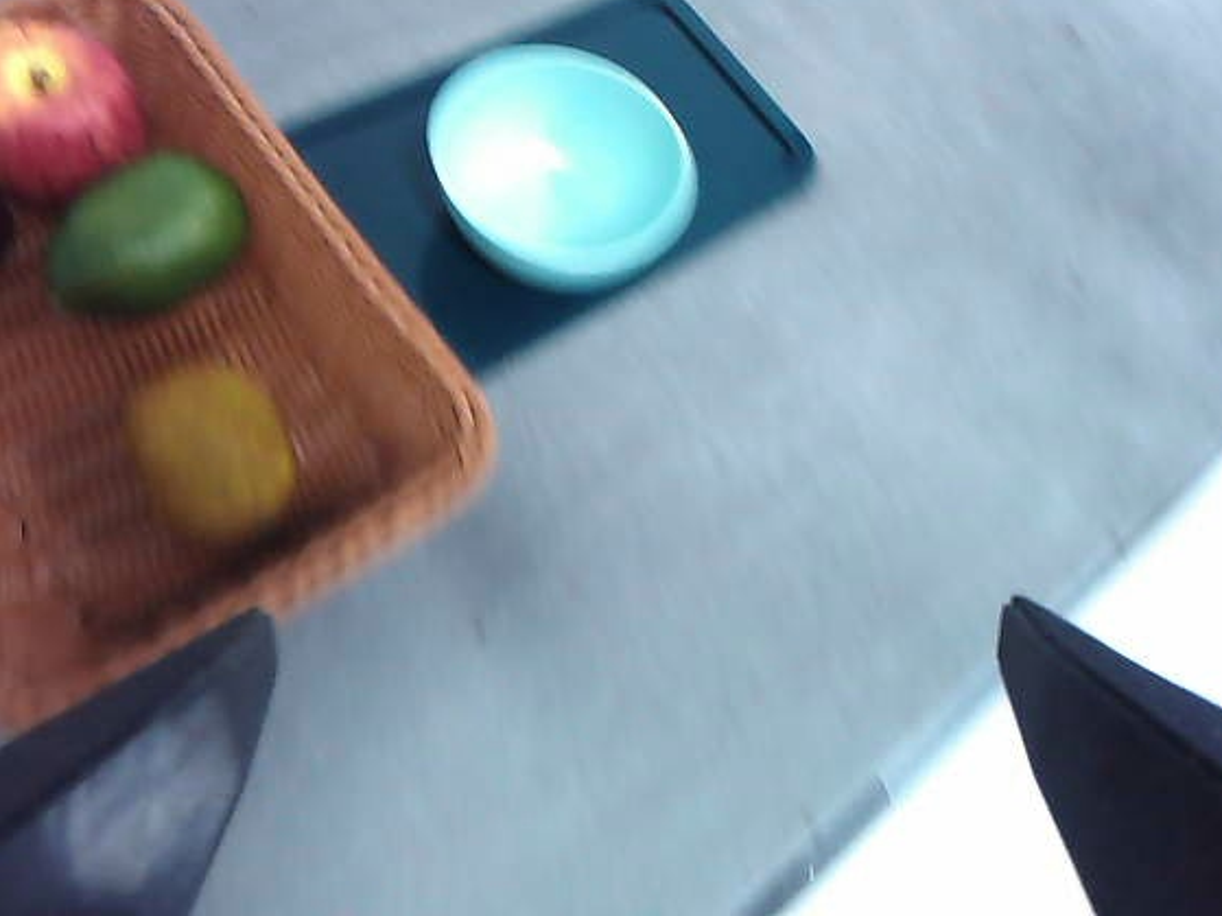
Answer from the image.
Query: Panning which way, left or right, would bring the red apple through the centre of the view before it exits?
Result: left
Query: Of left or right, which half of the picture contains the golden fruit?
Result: left
